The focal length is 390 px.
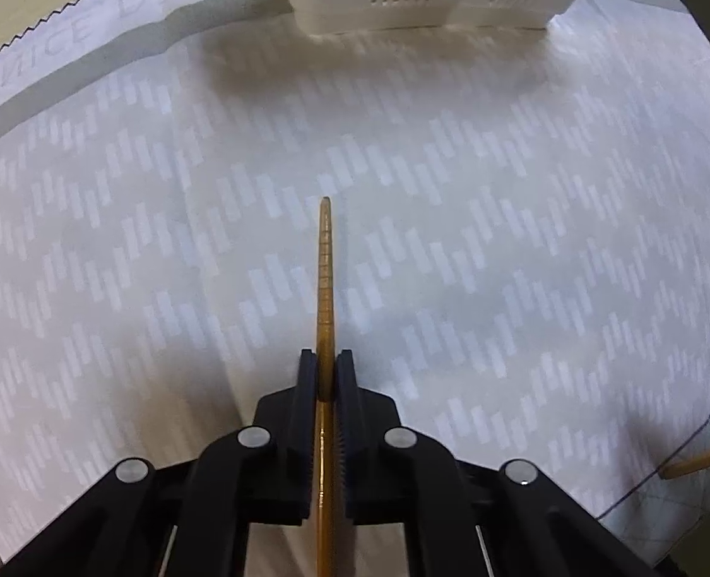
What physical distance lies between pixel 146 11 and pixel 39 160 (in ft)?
0.289

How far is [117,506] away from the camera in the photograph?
54 millimetres

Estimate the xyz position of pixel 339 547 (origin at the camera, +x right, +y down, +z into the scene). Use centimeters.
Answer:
(-0.4, 10.1, 12.7)

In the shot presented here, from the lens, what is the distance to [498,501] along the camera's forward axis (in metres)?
0.066

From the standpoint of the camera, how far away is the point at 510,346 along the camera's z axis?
138mm

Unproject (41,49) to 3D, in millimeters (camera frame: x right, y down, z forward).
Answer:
(-163, -125, 124)

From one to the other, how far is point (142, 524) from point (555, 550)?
0.073 metres

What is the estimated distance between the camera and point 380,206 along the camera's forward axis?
5.35 inches

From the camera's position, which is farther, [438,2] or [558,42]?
[558,42]

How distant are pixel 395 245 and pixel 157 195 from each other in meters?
0.089

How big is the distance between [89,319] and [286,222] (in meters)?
0.085

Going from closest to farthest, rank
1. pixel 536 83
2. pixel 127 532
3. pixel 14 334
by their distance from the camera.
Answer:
pixel 127 532
pixel 14 334
pixel 536 83

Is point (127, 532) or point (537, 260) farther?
point (537, 260)

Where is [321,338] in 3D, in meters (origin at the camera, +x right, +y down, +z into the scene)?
(-0.011, 0.016, 0.128)

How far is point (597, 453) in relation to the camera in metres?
0.141

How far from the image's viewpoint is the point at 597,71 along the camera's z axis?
154 mm

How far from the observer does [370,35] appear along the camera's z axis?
0.140m

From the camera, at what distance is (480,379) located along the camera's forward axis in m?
0.136

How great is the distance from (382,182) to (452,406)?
0.279ft

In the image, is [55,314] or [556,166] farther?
[556,166]

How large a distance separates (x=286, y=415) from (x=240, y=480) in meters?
0.024

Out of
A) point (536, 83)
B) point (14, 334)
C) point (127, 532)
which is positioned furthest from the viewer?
point (536, 83)

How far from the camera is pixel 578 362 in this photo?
0.464 ft
